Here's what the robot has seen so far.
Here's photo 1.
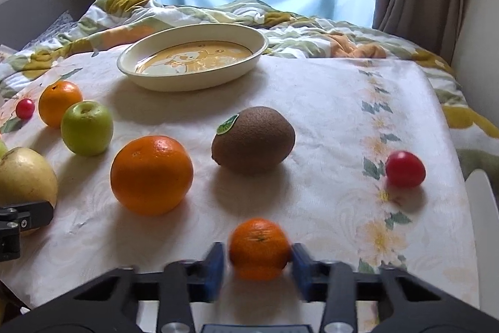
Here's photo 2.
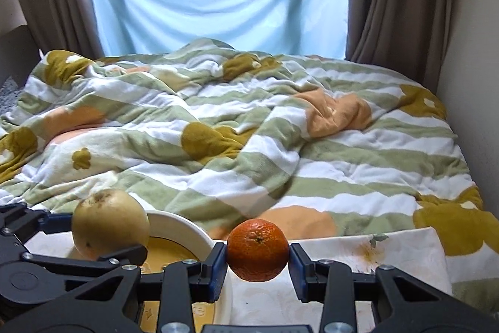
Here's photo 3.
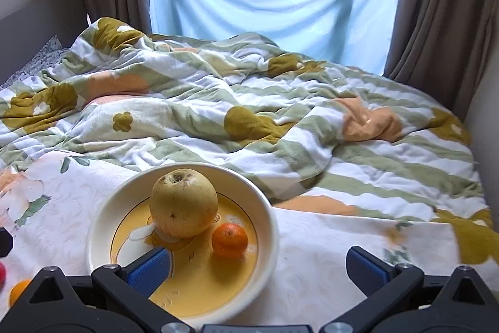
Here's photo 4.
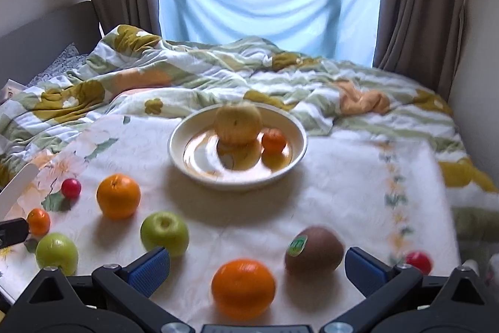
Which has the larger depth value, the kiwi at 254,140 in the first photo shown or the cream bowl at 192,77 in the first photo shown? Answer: Farther: the cream bowl
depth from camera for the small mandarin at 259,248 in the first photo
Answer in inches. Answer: It's about 5.0 inches away.
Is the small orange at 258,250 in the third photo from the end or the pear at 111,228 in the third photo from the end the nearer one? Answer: The small orange is nearer.
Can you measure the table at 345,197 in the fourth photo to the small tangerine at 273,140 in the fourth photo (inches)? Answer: Around 4.8 inches, point to point.
